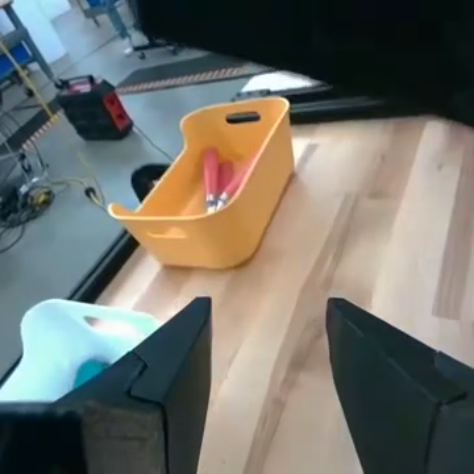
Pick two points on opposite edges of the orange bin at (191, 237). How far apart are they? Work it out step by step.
Real size ≈ 21.5 cm
Edges: (157, 258), (288, 104)
Apparent size = √((288 − 157)² + (258 − 104)²) = 202 px
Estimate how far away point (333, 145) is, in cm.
50.9
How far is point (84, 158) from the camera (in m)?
3.04
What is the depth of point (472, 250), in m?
0.33
